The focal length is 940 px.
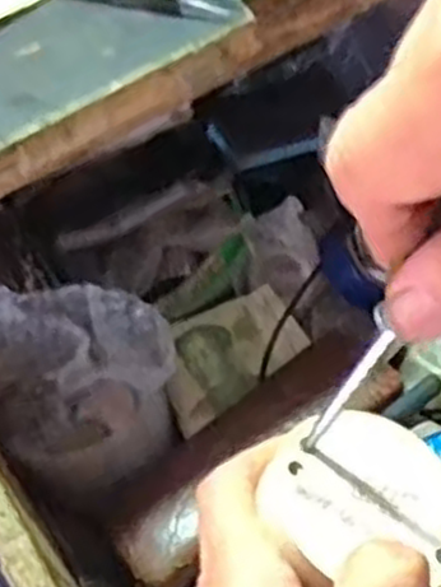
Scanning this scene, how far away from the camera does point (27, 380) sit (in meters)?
0.427

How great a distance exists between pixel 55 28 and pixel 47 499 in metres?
0.199

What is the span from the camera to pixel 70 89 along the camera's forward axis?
347 millimetres

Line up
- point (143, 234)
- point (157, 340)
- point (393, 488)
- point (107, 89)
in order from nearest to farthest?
point (393, 488) → point (107, 89) → point (157, 340) → point (143, 234)

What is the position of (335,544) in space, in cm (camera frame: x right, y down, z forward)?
(3.2, 7.0, 25.6)

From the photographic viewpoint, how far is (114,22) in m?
0.365

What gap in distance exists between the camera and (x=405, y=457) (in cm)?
28.6

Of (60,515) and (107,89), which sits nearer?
(107,89)

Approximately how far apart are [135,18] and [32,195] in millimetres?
144

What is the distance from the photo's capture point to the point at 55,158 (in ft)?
1.142

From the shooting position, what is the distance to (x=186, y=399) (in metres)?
0.452

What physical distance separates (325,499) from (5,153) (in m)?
0.167

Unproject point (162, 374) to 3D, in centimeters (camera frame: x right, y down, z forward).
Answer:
(-2.5, 3.6, 41.3)

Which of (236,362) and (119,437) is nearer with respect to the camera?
(119,437)

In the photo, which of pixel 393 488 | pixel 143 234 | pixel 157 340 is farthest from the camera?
pixel 143 234

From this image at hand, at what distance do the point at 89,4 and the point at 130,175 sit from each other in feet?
0.418

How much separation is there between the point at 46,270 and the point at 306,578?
260mm

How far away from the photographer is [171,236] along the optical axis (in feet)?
1.530

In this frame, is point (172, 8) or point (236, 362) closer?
point (172, 8)

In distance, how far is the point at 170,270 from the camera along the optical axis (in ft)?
1.516

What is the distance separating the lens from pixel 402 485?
10.99 inches

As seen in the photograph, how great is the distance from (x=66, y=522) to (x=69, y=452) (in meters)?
0.031

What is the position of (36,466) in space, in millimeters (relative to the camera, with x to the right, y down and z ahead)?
(-82, 77, 420)
